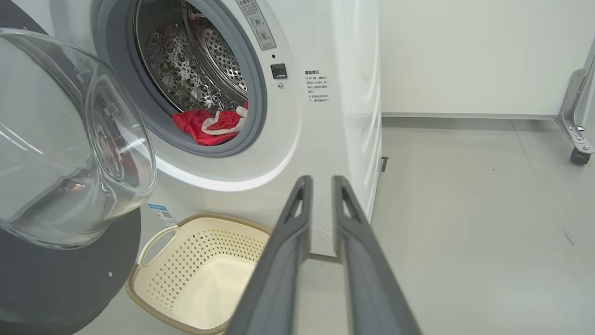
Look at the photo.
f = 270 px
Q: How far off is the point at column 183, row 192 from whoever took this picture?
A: 0.607 meters
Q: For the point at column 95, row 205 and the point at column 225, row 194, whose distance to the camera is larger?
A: the point at column 225, row 194
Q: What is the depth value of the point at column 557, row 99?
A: 0.709 meters
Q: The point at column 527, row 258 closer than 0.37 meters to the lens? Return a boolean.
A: false
